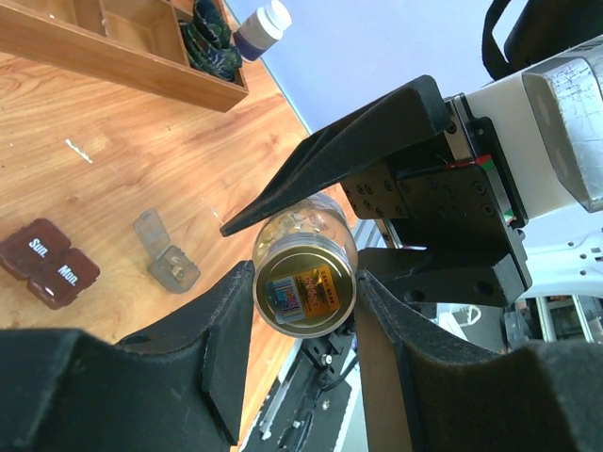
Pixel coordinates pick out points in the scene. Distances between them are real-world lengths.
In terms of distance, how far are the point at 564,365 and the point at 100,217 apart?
1.130 feet

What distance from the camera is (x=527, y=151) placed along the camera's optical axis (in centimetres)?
13.7

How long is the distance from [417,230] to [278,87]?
0.51 meters

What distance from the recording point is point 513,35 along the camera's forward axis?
0.589ft

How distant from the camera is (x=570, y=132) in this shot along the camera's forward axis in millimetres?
95

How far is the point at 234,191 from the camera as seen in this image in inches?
17.75

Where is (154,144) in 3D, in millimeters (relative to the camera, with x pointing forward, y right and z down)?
(383, -159, -89)

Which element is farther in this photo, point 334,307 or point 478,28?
point 478,28

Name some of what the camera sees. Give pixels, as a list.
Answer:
- grey clear box (166, 258)

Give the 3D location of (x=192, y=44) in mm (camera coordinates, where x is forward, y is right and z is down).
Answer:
(406, -128, -206)

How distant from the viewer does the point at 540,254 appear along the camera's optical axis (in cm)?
40.8

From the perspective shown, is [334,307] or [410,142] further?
[410,142]

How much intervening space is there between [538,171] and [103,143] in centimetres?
34.5

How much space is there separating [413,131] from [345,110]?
0.59m

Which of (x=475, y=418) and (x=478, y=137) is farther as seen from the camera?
(x=478, y=137)

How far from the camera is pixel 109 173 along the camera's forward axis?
0.33 metres

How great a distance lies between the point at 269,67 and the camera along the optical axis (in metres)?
0.68

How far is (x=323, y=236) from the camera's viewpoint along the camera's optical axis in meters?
0.15
